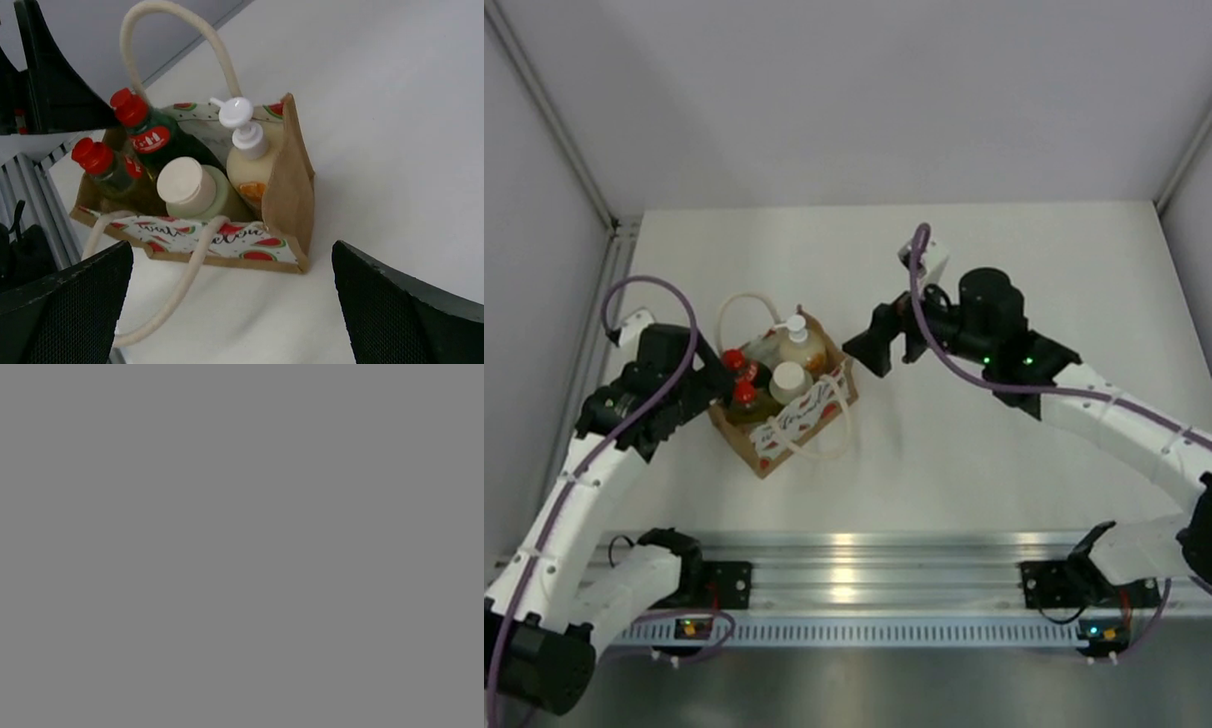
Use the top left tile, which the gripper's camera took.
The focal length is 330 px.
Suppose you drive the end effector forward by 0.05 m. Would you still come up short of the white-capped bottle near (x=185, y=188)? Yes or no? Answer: yes
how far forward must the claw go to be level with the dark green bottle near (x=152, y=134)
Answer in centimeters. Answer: about 17.7 cm
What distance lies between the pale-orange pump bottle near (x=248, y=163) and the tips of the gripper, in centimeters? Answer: about 17.6 cm
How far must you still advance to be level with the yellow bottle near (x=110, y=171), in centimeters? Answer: about 13.7 cm
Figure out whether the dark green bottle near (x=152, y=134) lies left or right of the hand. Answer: left
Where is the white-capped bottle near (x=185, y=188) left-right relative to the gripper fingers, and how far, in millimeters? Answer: left by 44 mm
